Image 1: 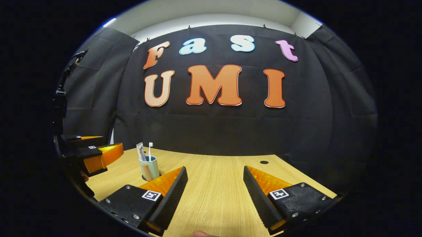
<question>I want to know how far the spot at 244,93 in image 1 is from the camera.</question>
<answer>57.9 centimetres</answer>
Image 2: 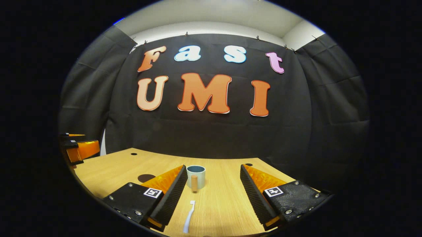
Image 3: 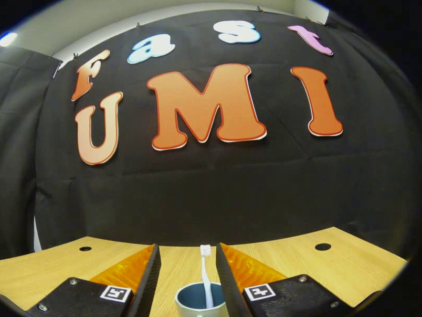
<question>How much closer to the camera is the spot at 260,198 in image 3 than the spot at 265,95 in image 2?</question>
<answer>20.0 centimetres</answer>
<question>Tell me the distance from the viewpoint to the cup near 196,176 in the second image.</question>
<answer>30.9 centimetres</answer>
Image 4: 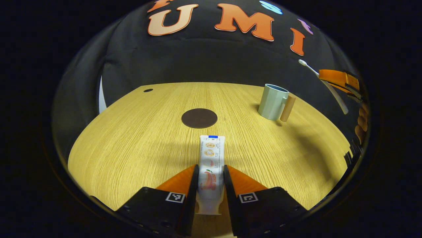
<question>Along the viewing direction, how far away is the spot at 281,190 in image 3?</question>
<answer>46.3 centimetres</answer>
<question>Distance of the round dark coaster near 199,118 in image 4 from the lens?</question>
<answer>28.3 centimetres</answer>
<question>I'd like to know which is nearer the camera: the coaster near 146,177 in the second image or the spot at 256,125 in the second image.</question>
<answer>the coaster near 146,177 in the second image</answer>
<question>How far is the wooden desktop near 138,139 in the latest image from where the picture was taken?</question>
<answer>20.0 centimetres</answer>
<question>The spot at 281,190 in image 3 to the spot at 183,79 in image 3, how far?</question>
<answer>50.2 centimetres</answer>
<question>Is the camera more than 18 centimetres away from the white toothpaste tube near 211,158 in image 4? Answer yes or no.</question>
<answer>no</answer>
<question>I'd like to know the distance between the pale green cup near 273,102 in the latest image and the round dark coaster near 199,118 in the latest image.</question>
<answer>21.8 centimetres</answer>
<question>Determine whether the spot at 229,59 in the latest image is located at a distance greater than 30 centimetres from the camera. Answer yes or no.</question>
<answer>yes</answer>
